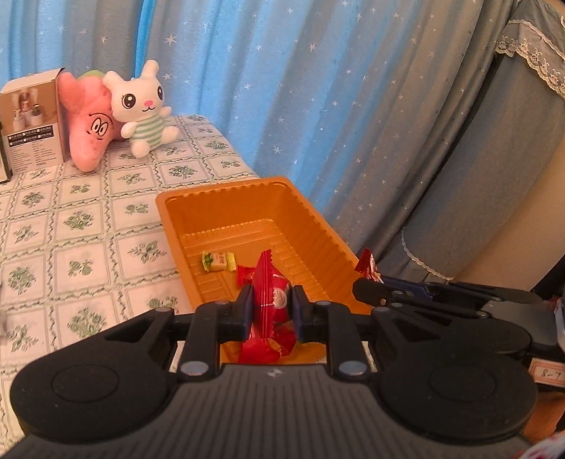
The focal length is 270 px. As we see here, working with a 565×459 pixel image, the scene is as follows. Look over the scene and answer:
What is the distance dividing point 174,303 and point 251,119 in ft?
2.23

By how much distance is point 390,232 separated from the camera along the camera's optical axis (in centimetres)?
128.1

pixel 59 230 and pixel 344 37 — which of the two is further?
pixel 344 37

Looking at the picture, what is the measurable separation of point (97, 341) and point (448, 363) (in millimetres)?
99

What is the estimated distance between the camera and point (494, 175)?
0.78 metres

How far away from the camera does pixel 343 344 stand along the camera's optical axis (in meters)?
0.07

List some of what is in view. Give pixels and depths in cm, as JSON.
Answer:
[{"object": "red foil packet", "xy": [268, 297], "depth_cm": 13.7}]

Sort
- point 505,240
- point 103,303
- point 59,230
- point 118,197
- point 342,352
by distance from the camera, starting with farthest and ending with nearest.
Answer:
1. point 505,240
2. point 118,197
3. point 59,230
4. point 103,303
5. point 342,352

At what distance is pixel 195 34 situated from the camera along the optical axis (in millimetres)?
520

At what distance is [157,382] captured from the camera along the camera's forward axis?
5.1cm

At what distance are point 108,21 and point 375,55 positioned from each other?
0.81 m

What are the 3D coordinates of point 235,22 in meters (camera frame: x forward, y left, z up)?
(0.571, 0.122, 0.564)

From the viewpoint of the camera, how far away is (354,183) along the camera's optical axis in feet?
3.74

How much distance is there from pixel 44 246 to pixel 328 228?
41.7cm

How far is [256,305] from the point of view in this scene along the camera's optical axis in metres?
0.14

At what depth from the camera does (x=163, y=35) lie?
48.7 cm

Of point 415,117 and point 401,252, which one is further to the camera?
point 401,252

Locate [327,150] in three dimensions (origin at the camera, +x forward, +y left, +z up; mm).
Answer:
(1013, -175, 304)
